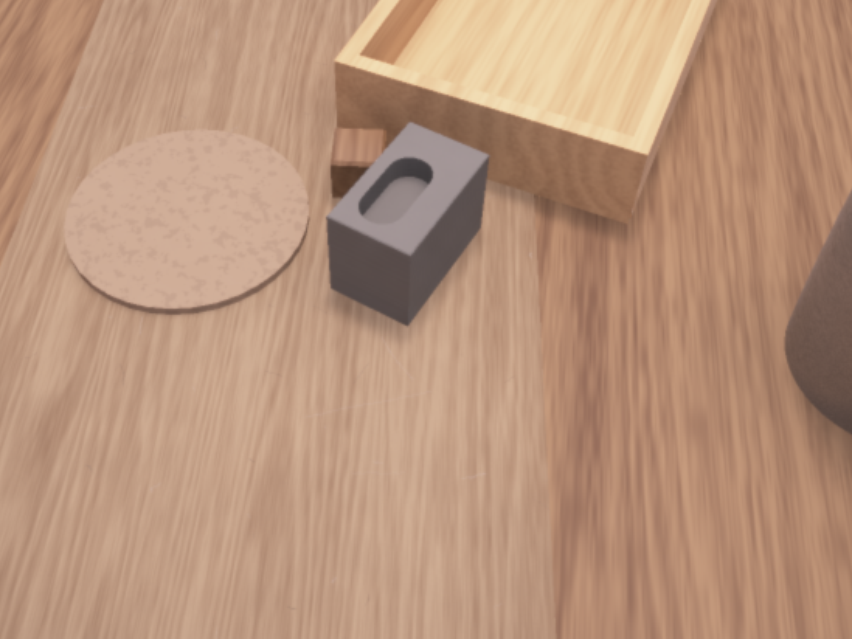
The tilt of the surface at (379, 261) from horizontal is 90 deg.
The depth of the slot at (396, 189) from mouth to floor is 11 millimetres.
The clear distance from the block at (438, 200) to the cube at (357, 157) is 6 millimetres.
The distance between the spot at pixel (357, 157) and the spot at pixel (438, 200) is 57 millimetres.
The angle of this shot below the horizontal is 53 deg.
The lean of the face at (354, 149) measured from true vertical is 90 deg.
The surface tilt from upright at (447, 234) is 0 deg.
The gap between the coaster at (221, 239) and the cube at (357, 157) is 10 millimetres.
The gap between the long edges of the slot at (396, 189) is 18 millimetres.
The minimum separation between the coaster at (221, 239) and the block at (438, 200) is 21 millimetres.
